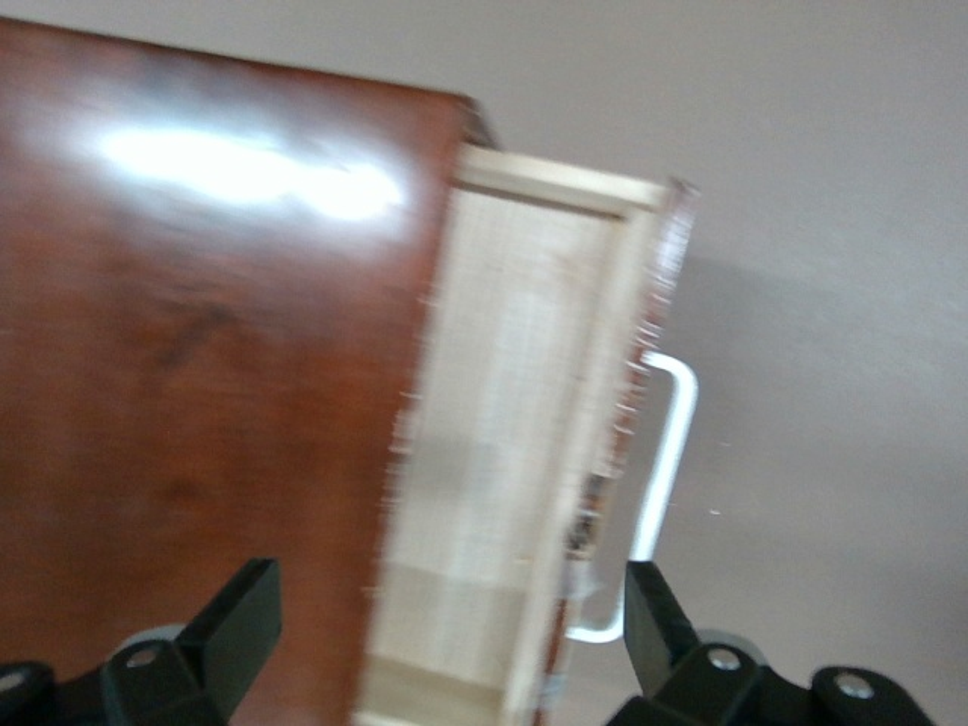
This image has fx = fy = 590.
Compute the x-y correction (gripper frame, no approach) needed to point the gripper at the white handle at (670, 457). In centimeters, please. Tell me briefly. It's 15.3 centimeters to the right and 3.3 centimeters down.
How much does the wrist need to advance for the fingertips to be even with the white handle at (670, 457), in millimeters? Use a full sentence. The fingertips would draw even with the white handle at (670, 457) after a forward move of 294 millimeters.
